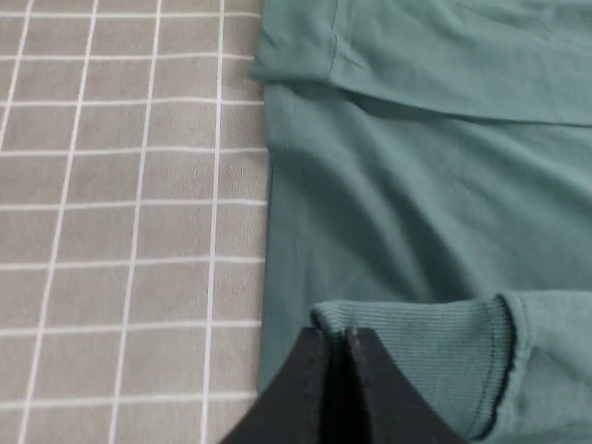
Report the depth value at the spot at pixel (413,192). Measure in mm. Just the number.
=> 357
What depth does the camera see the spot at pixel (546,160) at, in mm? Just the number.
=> 366
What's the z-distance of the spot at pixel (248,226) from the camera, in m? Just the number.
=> 0.358
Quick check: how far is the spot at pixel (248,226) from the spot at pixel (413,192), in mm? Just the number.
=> 108
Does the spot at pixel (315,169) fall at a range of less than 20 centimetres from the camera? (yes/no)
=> No.
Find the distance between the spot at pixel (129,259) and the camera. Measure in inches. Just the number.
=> 13.7
